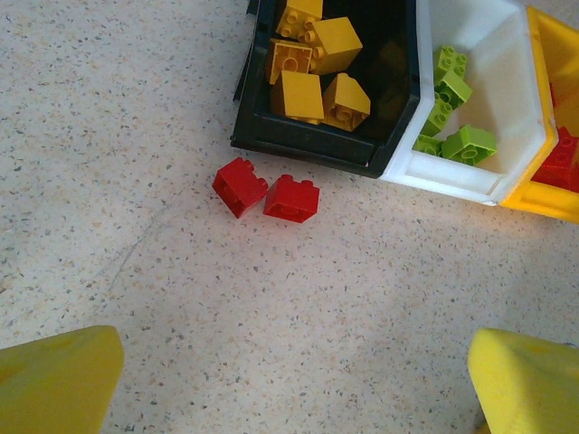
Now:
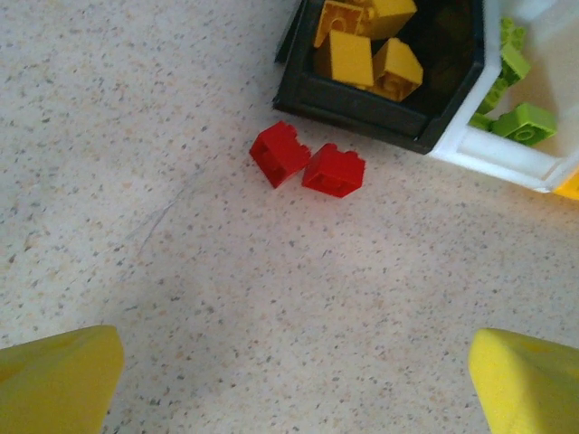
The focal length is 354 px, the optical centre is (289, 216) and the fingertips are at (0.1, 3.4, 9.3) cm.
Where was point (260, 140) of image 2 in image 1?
[220, 176]
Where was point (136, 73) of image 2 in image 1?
[102, 119]
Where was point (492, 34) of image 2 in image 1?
[426, 69]
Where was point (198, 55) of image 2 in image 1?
[161, 98]
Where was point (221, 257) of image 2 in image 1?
[189, 286]
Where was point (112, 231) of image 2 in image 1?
[84, 268]
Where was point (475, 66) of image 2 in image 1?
[411, 99]
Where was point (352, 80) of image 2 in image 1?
[304, 114]
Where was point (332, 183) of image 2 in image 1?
[290, 211]
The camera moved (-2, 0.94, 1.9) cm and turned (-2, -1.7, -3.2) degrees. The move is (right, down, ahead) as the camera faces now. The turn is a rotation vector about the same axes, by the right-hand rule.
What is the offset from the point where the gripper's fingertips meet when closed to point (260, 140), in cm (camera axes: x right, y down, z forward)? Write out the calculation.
Match in image 1: (220, 176)
Lens distortion: small
With the camera's turn undone = (220, 176) rotated by (2, 1.7, 3.2) degrees = (233, 160)
Parallax in x = 233 - 260 = -27 px
Pixels from centre = 233 - 289 = -56 px
Depth = (focal length · move right - pixels from centre · move ahead) / parallax = (354 · (-2) - (-56) · 1.9) / (-27) = (-708 - (-106.4)) / (-27) = -601.6 / (-27) = 22.3 cm
Right of the camera = (x - centre x) · depth / focal length = (260 - 289) · 22.3 / 354 = -1.8 cm
Down from the camera = (y - centre y) · depth / focal length = (140 - 216) · 22.3 / 354 = -4.8 cm
From the fingertips = (right, down, depth) - fingertips = (-1.8, -4.8, 22.3) - (0.1, 3.4, 9.3) = (-1.9, -8.2, 13.0) cm
If I closed now, would that point be between the fingertips? no
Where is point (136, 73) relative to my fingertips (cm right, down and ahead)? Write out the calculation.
Match in image 1: (102, 119)
Lens distortion: small
With the camera's turn undone = (102, 119) rotated by (2, 1.7, 3.2) degrees = (119, 97)
Parallax in y = 97 - 73 = 24 px
Pixels from centre = 97 - 216 = -119 px
Depth = (focal length · move down - pixels from centre · move ahead) / parallax = (354 · 0.94 - (-119) · 1.9) / 24 = (332.76 - (-226.1)) / 24 = 558.86 / 24 = 23.3 cm
Right of the camera ≈ -10.2 cm
Down from the camera ≈ -9.5 cm
From the fingertips = (right, down, depth) - fingertips = (-10.2, -9.5, 23.3) - (0.1, 3.4, 9.3) = (-10.3, -12.9, 14.0) cm
If I closed now, would that point be between the fingertips? no
